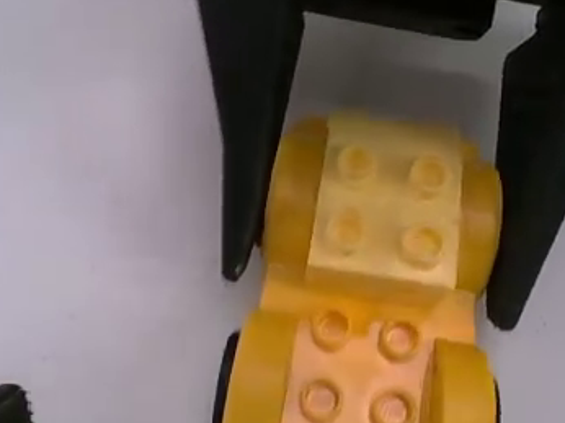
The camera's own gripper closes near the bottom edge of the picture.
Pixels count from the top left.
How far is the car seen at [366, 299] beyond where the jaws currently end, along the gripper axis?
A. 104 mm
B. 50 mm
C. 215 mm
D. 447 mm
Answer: B
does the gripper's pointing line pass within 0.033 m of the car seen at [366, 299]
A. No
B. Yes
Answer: B
